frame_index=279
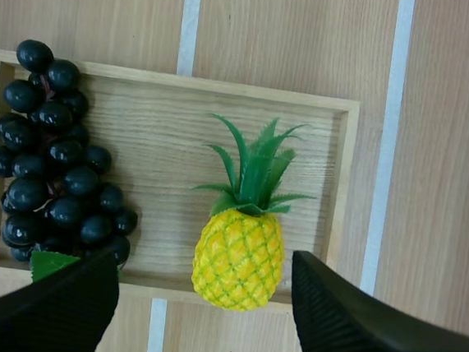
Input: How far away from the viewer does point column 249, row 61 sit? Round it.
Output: ~24 cm.
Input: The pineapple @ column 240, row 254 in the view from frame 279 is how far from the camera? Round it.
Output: ~19 cm.
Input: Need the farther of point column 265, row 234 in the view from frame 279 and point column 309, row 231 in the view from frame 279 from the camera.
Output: Point column 309, row 231 in the view from frame 279.
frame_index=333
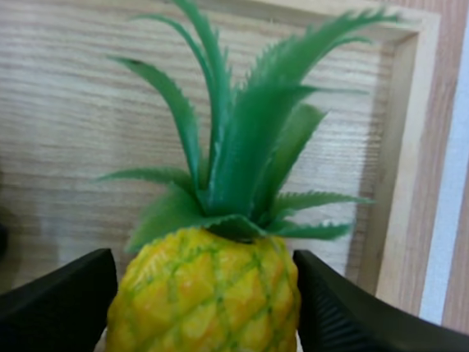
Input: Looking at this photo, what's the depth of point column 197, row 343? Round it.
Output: ~7 cm.
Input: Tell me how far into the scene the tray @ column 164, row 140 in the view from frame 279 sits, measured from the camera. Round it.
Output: ~24 cm.
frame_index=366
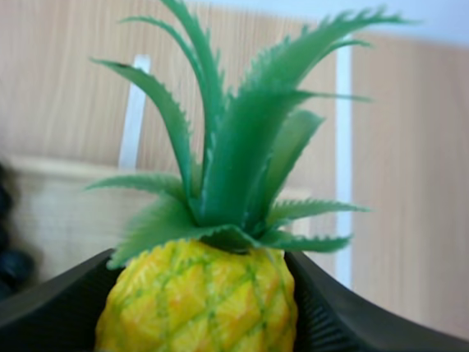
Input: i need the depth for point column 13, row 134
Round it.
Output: ~23 cm.
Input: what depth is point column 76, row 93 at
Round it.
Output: ~24 cm.
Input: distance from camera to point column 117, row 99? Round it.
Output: ~24 cm.
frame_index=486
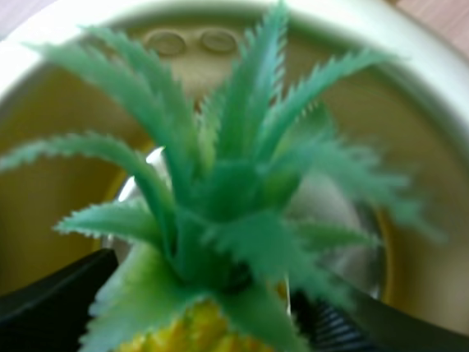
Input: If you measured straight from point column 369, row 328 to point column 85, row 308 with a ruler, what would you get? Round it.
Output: ~8 cm.
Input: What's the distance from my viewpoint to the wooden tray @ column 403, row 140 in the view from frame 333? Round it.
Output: ~12 cm.
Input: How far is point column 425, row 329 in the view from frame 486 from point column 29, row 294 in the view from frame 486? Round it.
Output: ~9 cm.
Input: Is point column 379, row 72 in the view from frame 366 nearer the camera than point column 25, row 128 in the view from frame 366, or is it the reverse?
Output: Point column 25, row 128 in the view from frame 366.
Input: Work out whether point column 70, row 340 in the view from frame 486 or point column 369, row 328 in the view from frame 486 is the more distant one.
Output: Point column 70, row 340 in the view from frame 486.
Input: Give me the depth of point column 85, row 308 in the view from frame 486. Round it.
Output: ~9 cm.
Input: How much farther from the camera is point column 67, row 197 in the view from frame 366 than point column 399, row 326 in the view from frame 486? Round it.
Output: 15 cm.
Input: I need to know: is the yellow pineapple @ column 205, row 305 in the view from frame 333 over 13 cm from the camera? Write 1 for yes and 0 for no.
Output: 0
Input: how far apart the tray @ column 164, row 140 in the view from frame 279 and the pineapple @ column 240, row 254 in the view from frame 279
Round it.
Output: ~11 cm.
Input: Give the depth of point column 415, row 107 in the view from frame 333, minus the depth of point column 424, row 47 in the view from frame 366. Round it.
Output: -16 cm.
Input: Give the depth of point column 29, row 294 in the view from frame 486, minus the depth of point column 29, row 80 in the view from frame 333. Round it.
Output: -5 cm.
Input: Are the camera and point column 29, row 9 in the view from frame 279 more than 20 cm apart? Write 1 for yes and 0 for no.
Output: 1
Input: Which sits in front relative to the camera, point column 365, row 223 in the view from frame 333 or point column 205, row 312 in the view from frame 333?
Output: Point column 205, row 312 in the view from frame 333.
